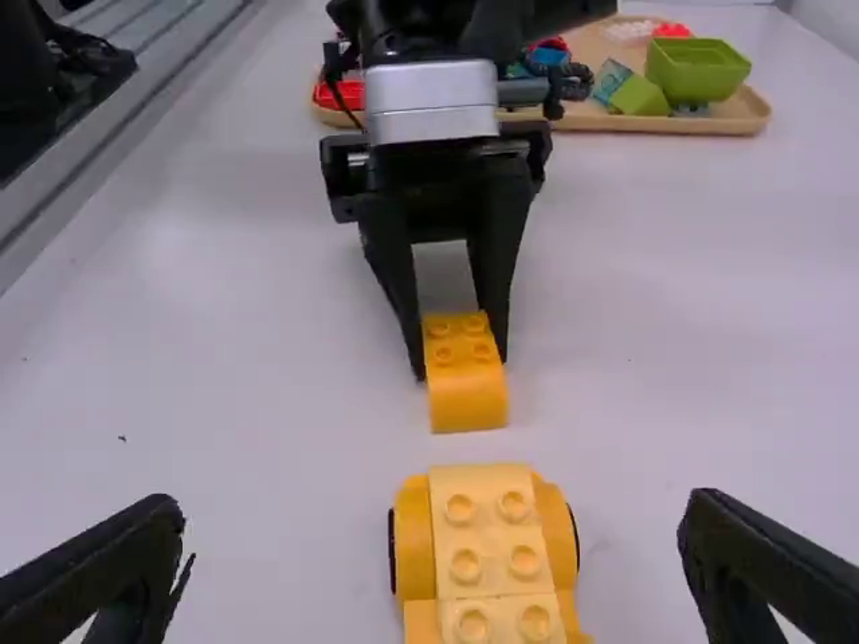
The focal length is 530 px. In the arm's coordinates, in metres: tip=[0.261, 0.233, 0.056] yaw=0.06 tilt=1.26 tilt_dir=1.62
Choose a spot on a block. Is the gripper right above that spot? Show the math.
Block: at (466, 388)
Where the gripper would land: (428, 626)
Error right in the image ≈ 0.016 m
Error up in the image ≈ 0.095 m
Image right, in the arm's axes = (cos(yaw), sin(yaw)) = (cos(0.06), sin(0.06)) = (0.998, 0.060)
Image up, in the arm's axes = (-sin(yaw), cos(yaw)) = (-0.060, 0.998)
Move = error right * image right + error up * image up = 0.016 * (0.998, 0.060) + 0.095 * (-0.060, 0.998) = (0.010, 0.096) m
New position = tip + move = (0.261, 0.233) + (0.010, 0.096) = (0.271, 0.329) m
Length of the move = sqrt(0.010^2 + 0.096^2) = 0.097 m
Lined up (within 0.02 m)? 0.097 >= 0.02, so no
